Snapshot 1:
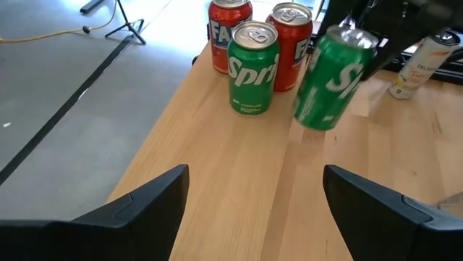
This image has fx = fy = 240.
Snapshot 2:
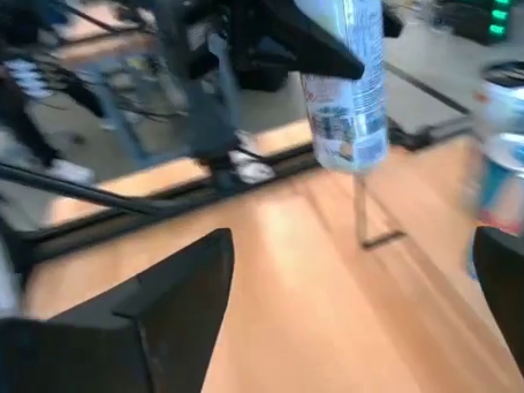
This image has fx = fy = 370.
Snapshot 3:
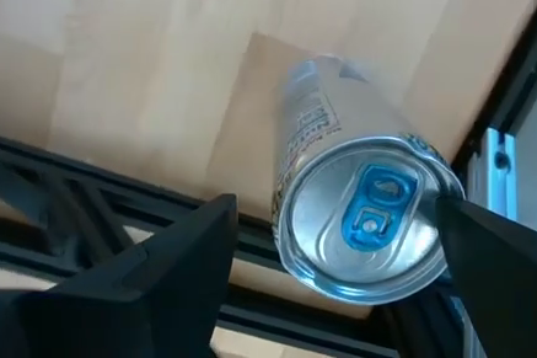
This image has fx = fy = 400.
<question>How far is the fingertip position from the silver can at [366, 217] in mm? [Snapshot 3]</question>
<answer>The gap is 10 millimetres.</answer>
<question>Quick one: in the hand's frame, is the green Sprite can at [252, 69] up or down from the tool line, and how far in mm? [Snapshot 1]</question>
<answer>Looks like 31 millimetres up.</answer>
